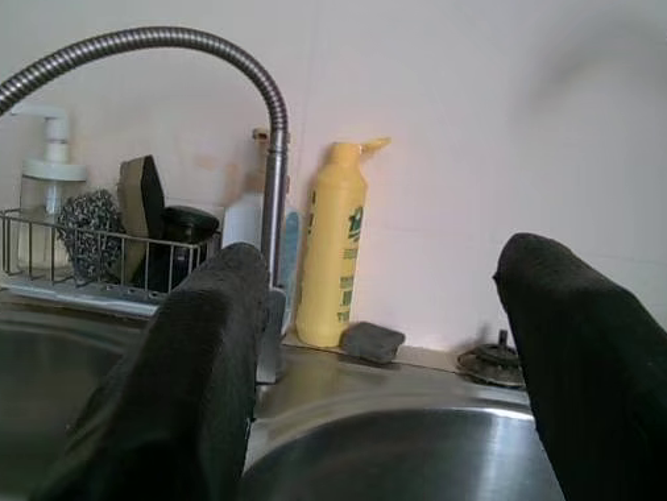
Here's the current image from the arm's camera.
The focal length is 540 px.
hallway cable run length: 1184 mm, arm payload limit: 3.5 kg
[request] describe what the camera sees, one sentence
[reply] Two dark gripper fingers reach over a stainless steel sink with a flexible metal faucet, a wire rack of cleaning items and an upright squeeze bottle against a pale wall.
[request] Which is nearer in depth, the spot at column 427, row 330 or the spot at column 343, row 431?
[reply] the spot at column 343, row 431
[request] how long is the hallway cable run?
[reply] The hallway cable run is 1184 mm long.
[request] Work out how far the yellow bottle at pixel column 340, row 243 is from the camera's viewpoint.
[reply] approx. 19.4 in
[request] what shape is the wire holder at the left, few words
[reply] Long, shallow rectangle
[request] The spot at column 185, row 110 to the yellow bottle at pixel column 340, row 243, how far?
[reply] approx. 8.1 in
[request] Guess how far the spot at column 498, row 444 is from the lens.
[reply] approx. 16.3 in
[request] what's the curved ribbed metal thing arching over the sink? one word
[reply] Faucet
